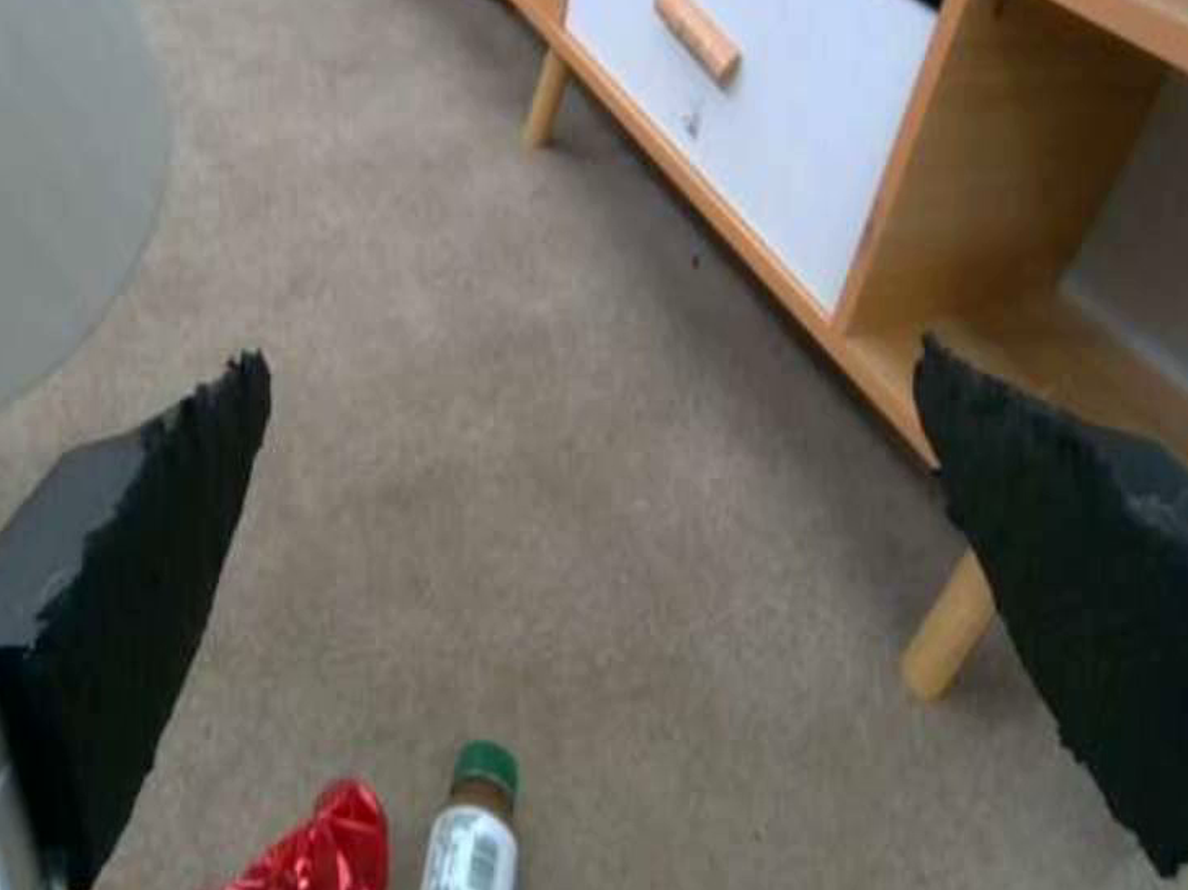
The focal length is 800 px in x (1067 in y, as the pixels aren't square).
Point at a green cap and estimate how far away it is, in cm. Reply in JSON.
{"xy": [486, 760], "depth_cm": 48.5}
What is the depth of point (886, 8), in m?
0.569
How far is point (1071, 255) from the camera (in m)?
0.738
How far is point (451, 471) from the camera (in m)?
0.700
